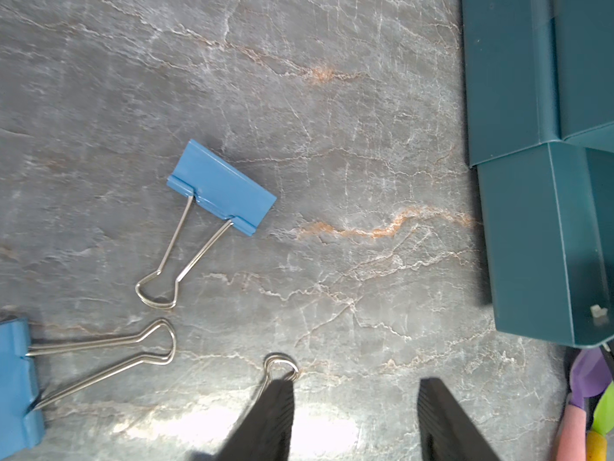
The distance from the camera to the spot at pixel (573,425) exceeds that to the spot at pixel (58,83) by 9.5 centimetres.
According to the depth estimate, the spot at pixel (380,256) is 21.2 centimetres from the camera.
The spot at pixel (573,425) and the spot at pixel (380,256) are 27.0 centimetres apart.
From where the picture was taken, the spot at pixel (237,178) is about 16.6 centimetres away.
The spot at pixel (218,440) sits 17.4 centimetres from the camera.
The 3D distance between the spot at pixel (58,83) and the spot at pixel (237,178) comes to 9.2 centimetres.
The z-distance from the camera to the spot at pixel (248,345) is 18.1 centimetres.
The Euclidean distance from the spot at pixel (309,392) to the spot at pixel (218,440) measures 5.5 centimetres.
